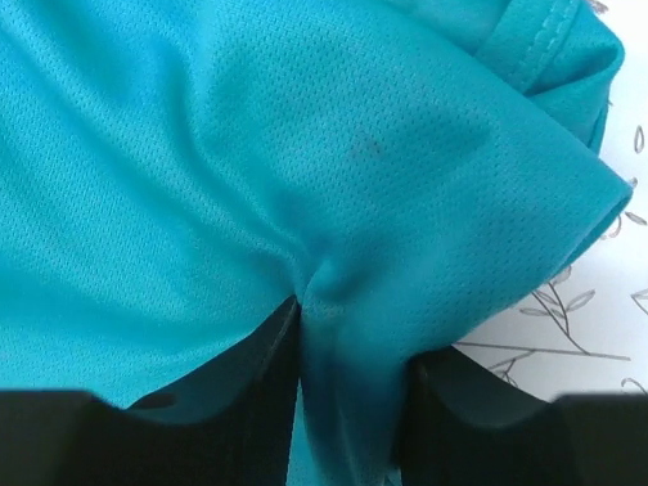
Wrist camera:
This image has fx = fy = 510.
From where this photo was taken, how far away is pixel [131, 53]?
13 cm
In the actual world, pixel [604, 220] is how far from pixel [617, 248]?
3 cm
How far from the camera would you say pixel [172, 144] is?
13 cm
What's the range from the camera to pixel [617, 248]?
12 cm
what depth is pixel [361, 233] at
12 cm
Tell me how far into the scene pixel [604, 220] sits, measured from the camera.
10 cm
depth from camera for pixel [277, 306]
14 cm
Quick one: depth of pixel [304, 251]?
13 cm
